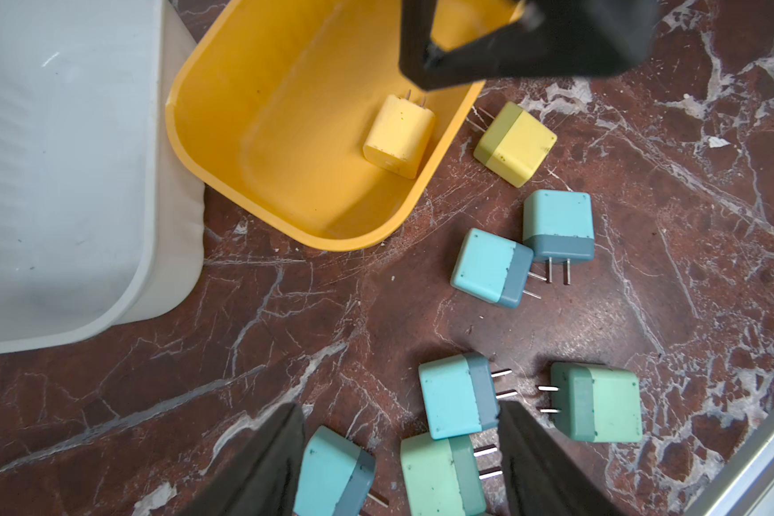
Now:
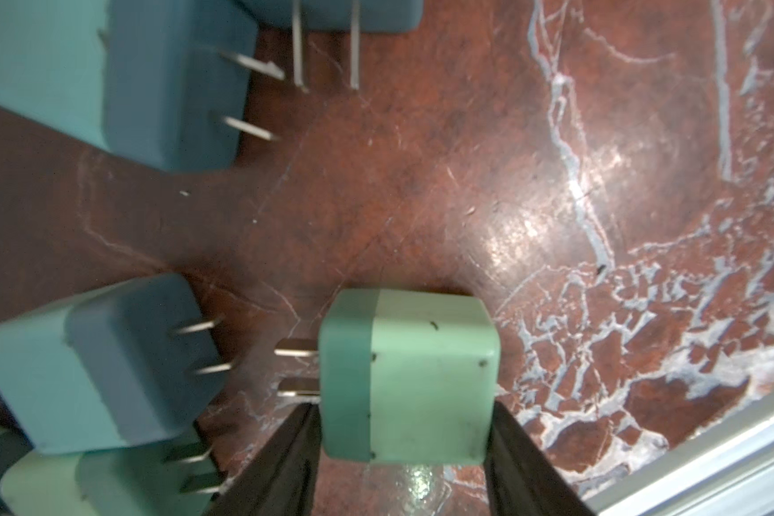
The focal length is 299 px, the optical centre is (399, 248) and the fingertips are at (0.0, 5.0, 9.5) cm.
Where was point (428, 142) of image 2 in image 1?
[582, 301]
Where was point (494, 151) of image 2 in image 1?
[606, 305]
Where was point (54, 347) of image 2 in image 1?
[462, 375]
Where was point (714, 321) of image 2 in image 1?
[717, 382]
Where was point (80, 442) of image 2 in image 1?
[457, 428]
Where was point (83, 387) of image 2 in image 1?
[469, 395]
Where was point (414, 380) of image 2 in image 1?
[607, 390]
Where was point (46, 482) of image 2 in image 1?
[433, 454]
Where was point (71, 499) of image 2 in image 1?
[446, 464]
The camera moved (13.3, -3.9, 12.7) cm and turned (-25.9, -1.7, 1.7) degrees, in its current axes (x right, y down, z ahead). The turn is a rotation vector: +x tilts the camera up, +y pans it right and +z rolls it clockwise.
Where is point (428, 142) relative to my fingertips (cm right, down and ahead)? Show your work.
In image 1: (582, 301)
Lens distortion: small
Corrected for the turn = (582, 301) rotated by (25.9, 1.7, -1.7) degrees = (599, 157)
Shift in x = 599 - 428 = 171 px
Pixels from centre = 599 - 399 = 200 px
Depth = (focal length × move right - pixels from centre × move ahead) / shift = (299 × 13.3 - 200 × 12.7) / 171 = (3976.7 - 2540) / 171 = 1436.7 / 171 = 8.4 cm
Right of the camera ≈ 0.8 cm
Down from the camera ≈ -2.8 cm
From the fingertips = (right, down, depth) - fingertips = (0.8, -2.8, 8.4) - (0.0, 5.0, 9.5) = (0.8, -7.8, -1.1) cm
Between the fingers? no
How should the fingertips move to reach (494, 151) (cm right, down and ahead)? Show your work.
In image 1: (606, 305)
Lens distortion: small
Corrected for the turn = (606, 305) rotated by (25.9, 1.7, -1.7) degrees = (624, 160)
Shift in x = 624 - 494 = 130 px
Pixels from centre = 624 - 399 = 225 px
Depth = (focal length × move right - pixels from centre × move ahead) / shift = (299 × 13.3 - 225 × 12.7) / 130 = (3976.7 - 2857.5) / 130 = 1119.2 / 130 = 8.6 cm
Right of the camera ≈ 2.7 cm
Down from the camera ≈ -2.6 cm
From the fingertips = (right, down, depth) - fingertips = (2.7, -2.6, 8.6) - (0.0, 5.0, 9.5) = (2.7, -7.6, -0.9) cm
Between the fingers? no
